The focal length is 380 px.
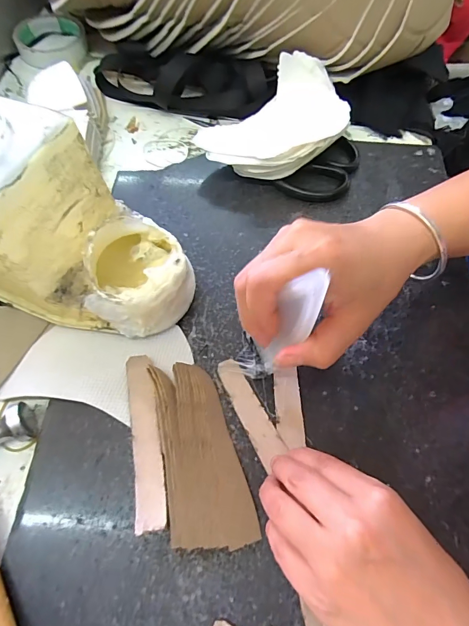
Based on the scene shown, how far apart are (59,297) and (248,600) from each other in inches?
9.29

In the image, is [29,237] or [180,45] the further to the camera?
[180,45]

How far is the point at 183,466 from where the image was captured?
25.2cm

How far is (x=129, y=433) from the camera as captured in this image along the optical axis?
10.83 inches

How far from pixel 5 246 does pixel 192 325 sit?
0.143m

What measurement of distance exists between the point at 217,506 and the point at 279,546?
4.8cm

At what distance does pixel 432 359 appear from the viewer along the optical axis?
0.307 metres

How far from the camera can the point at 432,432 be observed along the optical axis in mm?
284

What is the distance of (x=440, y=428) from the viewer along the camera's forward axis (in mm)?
285

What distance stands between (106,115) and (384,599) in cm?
50.0

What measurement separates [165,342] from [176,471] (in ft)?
0.320

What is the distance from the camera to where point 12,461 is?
11.07 inches

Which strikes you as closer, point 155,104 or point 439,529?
point 439,529

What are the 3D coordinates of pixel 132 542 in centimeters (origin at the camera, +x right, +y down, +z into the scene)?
(-6.5, 14.6, 24.8)

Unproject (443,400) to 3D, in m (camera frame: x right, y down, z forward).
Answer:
(0.160, 0.067, 0.293)

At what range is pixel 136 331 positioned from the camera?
0.972ft

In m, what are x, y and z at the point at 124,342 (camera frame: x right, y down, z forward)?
(-0.086, 0.023, 0.301)

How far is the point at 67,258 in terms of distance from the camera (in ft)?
0.927

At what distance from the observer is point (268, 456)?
27.1 cm

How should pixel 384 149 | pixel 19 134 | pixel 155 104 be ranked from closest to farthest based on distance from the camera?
1. pixel 19 134
2. pixel 384 149
3. pixel 155 104

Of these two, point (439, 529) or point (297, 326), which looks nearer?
point (297, 326)

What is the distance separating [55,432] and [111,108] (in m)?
0.380

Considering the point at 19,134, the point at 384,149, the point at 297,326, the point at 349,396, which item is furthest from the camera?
the point at 384,149
